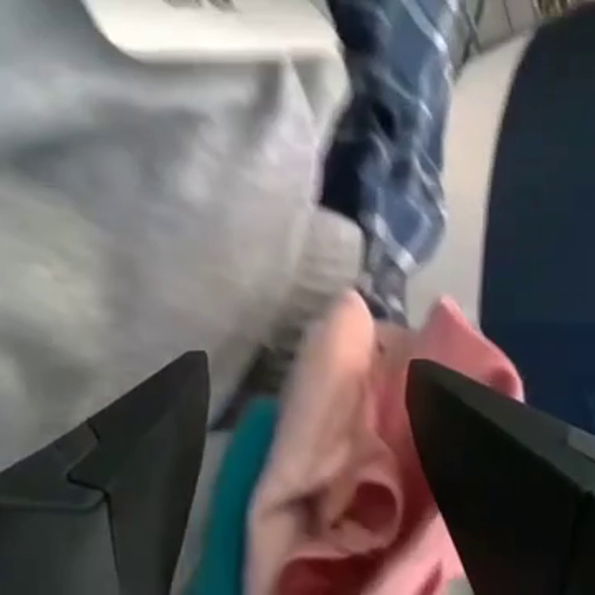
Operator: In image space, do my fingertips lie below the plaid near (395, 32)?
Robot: yes
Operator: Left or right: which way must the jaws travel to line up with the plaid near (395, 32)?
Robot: right
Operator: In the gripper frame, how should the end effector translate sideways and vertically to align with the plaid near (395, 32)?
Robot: right by 0.035 m / up by 0.075 m
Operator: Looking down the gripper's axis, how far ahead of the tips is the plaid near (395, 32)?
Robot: 0.089 m
